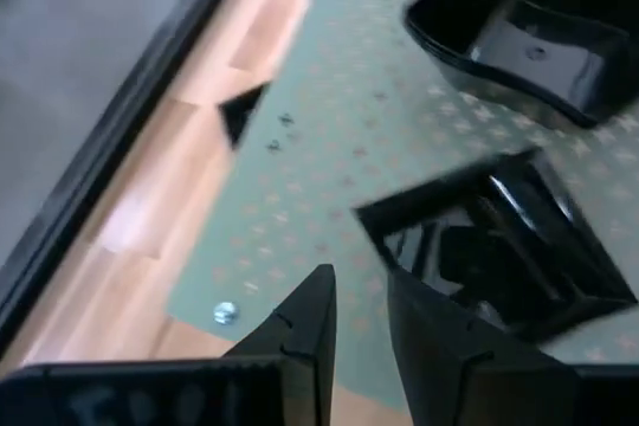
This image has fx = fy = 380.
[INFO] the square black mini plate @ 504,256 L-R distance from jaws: Right by 0.05 meters
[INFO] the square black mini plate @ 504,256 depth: 0.13 meters
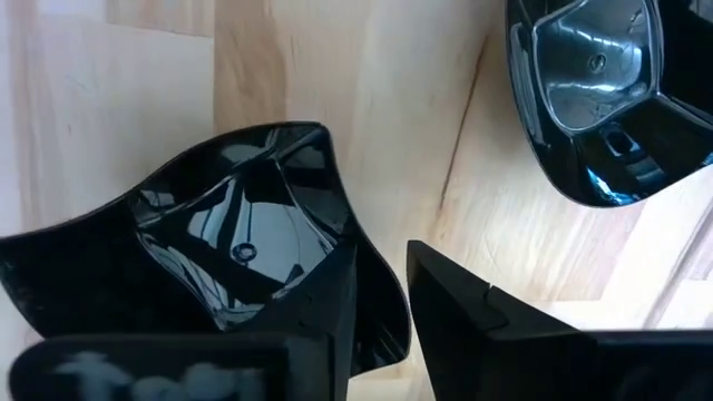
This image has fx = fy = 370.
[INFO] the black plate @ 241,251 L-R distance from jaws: Left by 0.04 meters
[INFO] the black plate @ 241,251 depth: 0.10 meters
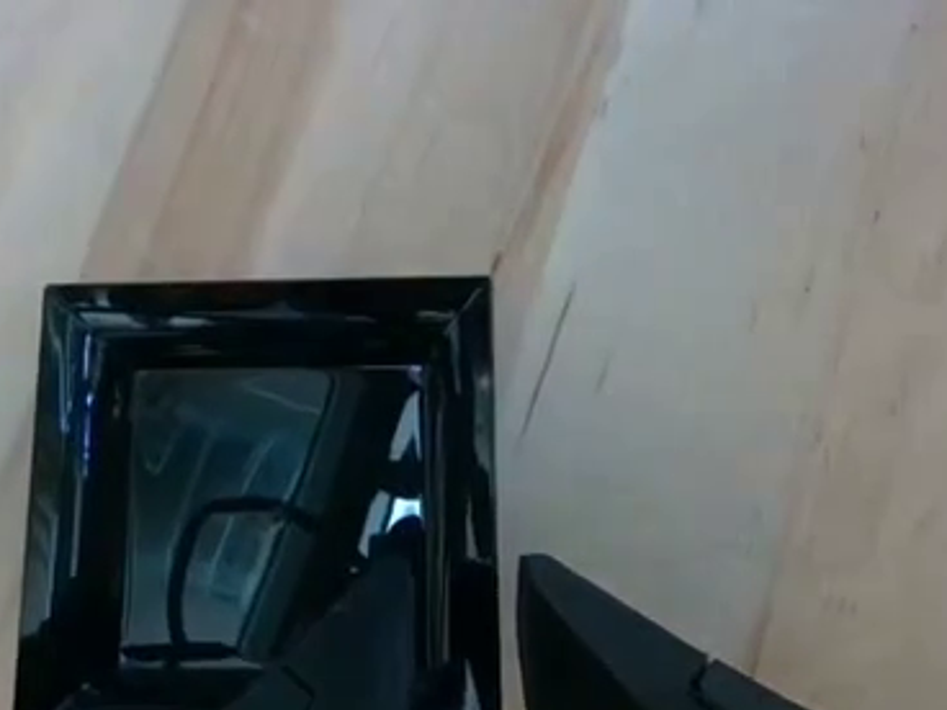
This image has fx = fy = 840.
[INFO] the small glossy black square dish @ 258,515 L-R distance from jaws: Left by 0.03 meters
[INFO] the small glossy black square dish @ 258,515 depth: 0.12 meters
